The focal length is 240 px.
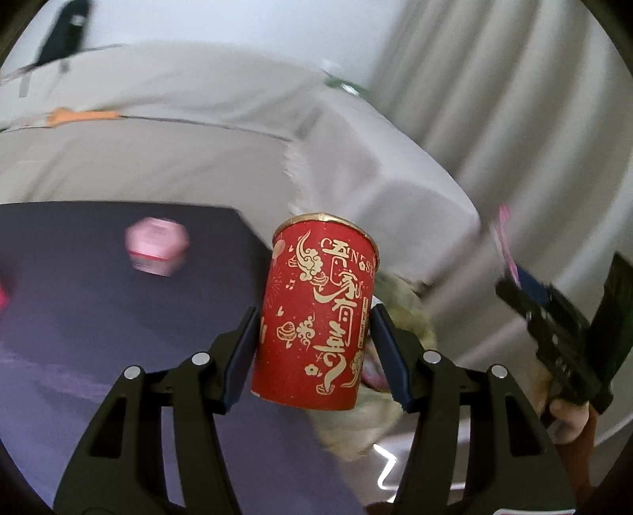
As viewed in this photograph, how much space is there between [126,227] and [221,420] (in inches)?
10.91

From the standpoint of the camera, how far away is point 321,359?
8.8cm

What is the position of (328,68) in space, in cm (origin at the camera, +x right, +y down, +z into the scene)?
(6.1, -81.3, 84.8)

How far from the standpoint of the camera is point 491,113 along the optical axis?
0.380 meters

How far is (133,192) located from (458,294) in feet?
2.318

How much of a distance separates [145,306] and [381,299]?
0.339 meters

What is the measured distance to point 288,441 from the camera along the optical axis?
16.9 centimetres

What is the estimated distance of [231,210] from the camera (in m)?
0.371

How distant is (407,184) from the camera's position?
0.342m

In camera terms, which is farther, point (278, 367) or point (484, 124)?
point (484, 124)

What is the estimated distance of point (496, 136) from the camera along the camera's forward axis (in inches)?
14.45

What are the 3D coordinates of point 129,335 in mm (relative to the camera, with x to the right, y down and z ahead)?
(-182, 81, 179)

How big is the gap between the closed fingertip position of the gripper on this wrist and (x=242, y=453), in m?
0.147

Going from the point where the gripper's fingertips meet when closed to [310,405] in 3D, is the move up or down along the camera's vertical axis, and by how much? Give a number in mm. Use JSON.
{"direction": "down", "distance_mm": 24}

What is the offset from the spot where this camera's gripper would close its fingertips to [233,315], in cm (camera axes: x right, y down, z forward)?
(-8.7, 3.2, 11.6)

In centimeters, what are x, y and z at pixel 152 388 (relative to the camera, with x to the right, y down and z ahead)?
(-5.6, 4.7, 6.1)

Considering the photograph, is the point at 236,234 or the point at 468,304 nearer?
the point at 236,234

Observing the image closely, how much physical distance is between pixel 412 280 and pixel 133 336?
534 millimetres

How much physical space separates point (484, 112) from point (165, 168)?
74.2 centimetres

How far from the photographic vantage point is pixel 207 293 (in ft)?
0.829

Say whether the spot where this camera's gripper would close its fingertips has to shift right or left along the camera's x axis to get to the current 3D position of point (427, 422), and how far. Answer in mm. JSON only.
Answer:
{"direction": "right", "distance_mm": 30}

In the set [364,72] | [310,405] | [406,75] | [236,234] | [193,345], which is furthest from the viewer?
[364,72]

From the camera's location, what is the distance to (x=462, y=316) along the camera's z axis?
0.475 meters

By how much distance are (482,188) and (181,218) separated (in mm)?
586

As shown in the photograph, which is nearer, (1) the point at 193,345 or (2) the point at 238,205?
(1) the point at 193,345

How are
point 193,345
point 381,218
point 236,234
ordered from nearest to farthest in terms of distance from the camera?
point 193,345 → point 236,234 → point 381,218

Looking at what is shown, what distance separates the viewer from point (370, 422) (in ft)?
0.725
